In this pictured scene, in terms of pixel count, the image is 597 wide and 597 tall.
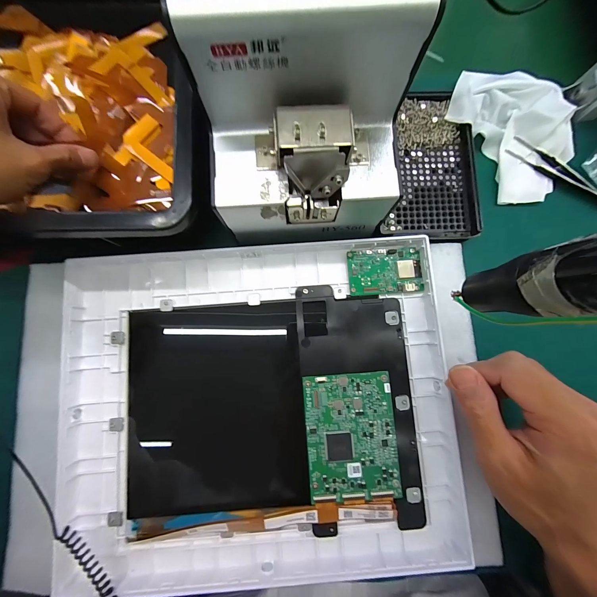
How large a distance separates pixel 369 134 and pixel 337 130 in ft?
0.12

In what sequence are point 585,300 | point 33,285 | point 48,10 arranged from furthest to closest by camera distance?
point 48,10
point 33,285
point 585,300

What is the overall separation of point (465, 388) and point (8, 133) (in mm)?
347

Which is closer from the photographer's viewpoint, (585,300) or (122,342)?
(585,300)

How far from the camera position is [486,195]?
0.27 metres

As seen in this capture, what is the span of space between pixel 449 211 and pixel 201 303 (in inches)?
9.37

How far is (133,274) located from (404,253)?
0.24 meters

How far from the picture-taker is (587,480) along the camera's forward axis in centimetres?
14.5

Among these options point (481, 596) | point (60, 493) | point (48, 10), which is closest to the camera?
point (60, 493)

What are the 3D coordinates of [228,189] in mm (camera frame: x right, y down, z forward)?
(-46, -71, 177)

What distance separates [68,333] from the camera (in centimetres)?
22.1

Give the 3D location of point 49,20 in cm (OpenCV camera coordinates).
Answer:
(-29.8, -33.3, 32.3)

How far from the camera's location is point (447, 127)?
25.3 cm

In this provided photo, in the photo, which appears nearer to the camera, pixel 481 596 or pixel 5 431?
pixel 5 431

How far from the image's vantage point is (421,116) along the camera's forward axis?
25.3 cm

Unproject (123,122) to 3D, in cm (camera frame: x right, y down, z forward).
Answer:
(-16.0, -16.1, 24.7)

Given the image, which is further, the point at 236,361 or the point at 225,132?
the point at 236,361

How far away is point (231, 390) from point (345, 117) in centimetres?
39.9

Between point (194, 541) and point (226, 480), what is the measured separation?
0.20 metres

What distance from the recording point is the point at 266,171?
6.99 inches

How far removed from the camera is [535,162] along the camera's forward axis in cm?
26.4

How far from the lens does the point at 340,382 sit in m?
0.22

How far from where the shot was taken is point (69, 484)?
208 millimetres
